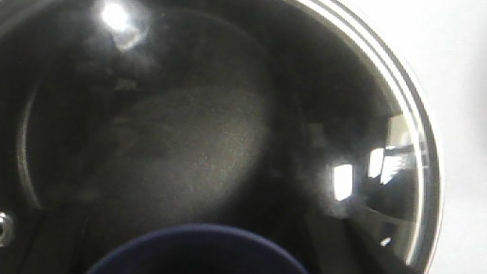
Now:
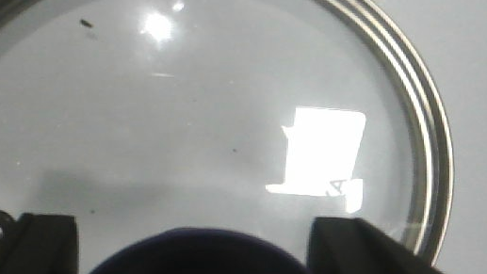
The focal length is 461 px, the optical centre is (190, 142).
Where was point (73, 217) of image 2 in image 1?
on the gripper
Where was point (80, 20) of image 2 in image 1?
out of view
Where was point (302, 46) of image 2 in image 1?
out of view
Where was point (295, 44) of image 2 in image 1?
out of view
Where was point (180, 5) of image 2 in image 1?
out of view
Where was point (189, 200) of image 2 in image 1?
out of view
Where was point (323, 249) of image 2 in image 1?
on the gripper
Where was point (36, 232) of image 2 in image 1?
on the gripper
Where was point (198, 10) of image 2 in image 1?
out of view
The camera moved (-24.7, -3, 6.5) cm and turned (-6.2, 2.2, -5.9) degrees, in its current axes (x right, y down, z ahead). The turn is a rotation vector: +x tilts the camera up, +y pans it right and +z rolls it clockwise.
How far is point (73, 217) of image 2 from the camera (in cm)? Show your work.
Same point in image 1: it moves with the camera, so can't triangulate
Estimated depth ≈ 10.3 cm
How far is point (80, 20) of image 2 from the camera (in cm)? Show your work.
Same point in image 1: out of view, so can't triangulate
Estimated depth ≈ 12.9 cm
